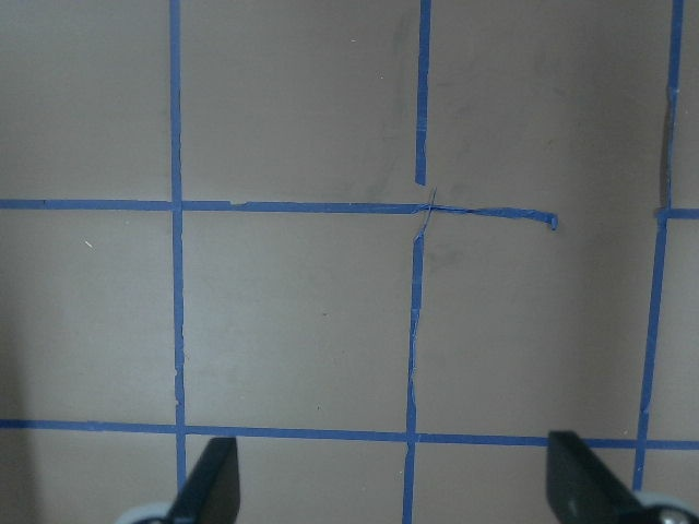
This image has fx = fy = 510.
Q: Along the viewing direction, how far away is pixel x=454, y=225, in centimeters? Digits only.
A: 50.5
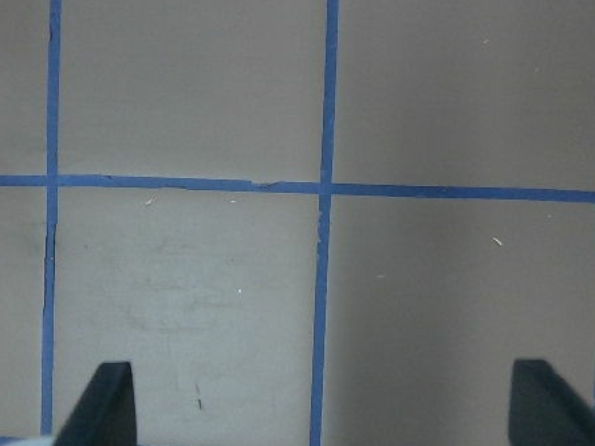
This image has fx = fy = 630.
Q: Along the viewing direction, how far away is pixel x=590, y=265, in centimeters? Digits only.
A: 53.7
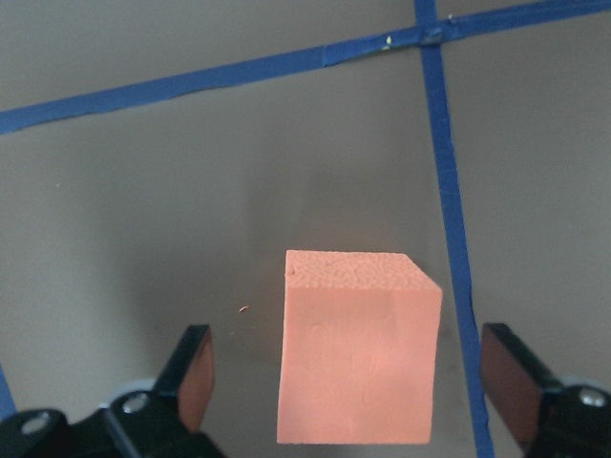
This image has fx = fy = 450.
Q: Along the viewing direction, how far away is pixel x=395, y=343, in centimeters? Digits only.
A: 16.5
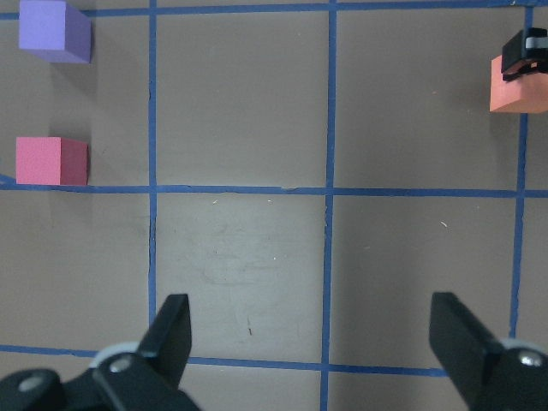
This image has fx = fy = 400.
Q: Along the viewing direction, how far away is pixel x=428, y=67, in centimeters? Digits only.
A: 50.6
